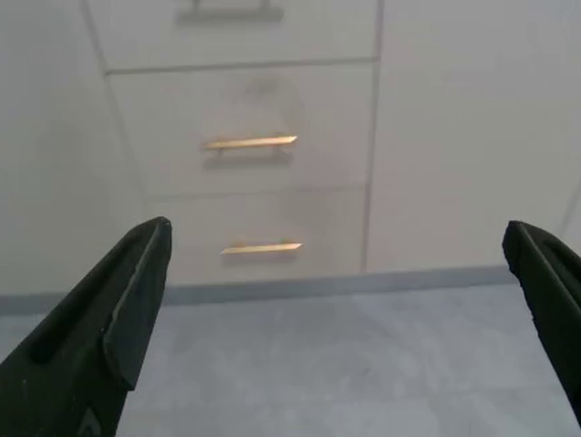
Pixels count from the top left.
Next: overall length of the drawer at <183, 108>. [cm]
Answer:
39.1 centimeters.
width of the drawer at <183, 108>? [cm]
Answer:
21.1 centimeters.
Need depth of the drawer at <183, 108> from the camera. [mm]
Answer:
682 millimeters.
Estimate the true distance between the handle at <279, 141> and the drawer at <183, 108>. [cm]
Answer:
15.7 centimeters.
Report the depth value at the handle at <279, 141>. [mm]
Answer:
718 millimeters.
